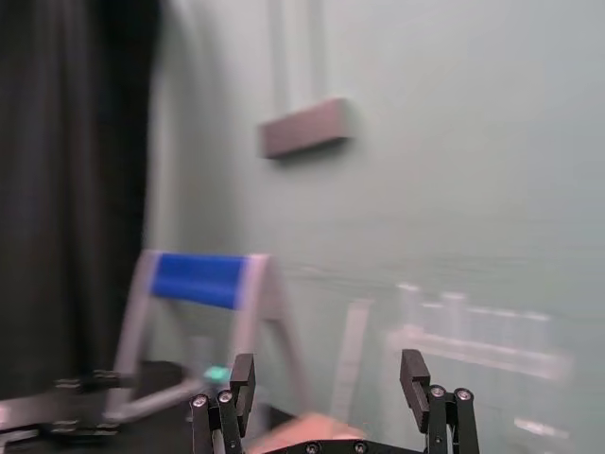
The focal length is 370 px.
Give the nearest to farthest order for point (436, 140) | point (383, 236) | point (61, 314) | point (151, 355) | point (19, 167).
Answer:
point (436, 140), point (383, 236), point (61, 314), point (19, 167), point (151, 355)

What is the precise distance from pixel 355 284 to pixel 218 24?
872mm

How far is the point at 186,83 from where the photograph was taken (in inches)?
49.23

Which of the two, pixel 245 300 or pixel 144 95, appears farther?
pixel 144 95

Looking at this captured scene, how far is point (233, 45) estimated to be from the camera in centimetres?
106.5

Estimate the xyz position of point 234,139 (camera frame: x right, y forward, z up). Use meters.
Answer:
(-0.209, 1.088, 0.274)

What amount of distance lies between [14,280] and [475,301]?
121.4 centimetres

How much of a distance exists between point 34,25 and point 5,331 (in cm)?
90.5

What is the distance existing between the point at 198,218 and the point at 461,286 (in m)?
0.888

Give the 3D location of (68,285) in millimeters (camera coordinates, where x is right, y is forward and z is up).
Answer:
(-650, 1009, -142)

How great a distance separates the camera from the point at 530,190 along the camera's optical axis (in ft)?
1.904

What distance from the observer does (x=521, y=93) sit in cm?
58.0

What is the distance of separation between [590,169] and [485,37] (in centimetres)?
27.1

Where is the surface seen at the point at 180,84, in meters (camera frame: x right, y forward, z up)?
(-0.436, 1.279, 0.513)

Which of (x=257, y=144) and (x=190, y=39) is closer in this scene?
(x=257, y=144)

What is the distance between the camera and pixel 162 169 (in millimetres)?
1408

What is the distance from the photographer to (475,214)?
64.0 centimetres

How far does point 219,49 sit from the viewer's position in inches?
43.67

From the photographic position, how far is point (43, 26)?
3.437ft

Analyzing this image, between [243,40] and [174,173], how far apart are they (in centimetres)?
53.9

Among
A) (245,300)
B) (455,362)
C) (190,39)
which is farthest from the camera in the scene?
(190,39)

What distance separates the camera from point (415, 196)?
71.5cm

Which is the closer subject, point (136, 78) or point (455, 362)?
point (455, 362)
